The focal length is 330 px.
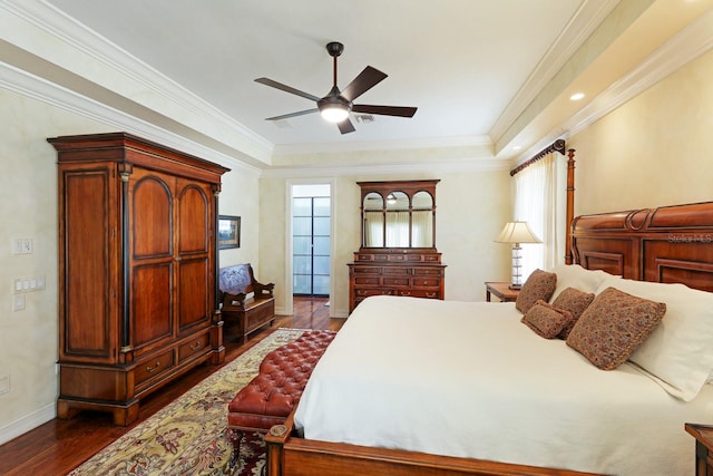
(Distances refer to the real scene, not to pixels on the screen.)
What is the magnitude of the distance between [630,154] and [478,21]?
1488mm

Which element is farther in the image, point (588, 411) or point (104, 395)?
point (104, 395)

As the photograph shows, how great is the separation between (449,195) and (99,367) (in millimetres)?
4663

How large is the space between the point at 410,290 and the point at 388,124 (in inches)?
93.5

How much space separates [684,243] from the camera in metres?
1.85

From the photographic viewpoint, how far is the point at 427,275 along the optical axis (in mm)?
4922

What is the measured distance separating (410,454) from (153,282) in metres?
2.42

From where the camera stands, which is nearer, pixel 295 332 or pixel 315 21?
pixel 315 21

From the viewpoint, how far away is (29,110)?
7.83ft

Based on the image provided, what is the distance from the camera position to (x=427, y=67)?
9.28 ft

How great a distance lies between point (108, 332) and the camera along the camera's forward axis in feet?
8.08

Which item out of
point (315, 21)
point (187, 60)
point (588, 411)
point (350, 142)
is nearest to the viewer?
point (588, 411)

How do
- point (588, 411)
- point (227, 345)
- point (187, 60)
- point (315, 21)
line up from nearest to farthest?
point (588, 411)
point (315, 21)
point (187, 60)
point (227, 345)

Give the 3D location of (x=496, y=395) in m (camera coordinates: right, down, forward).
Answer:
(0.59, 0.67, 1.41)

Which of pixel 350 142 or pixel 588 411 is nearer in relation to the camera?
pixel 588 411

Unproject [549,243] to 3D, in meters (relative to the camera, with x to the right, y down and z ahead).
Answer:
(2.16, 0.06, 3.71)

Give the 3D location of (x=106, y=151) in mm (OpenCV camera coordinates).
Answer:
(-1841, -640, 2443)

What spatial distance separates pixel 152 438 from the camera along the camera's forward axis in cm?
227

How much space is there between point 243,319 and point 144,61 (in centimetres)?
291

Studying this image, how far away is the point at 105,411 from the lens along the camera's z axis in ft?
8.33

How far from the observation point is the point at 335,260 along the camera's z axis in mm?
5609

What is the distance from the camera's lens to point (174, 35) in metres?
2.37

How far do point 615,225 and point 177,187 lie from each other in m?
3.60
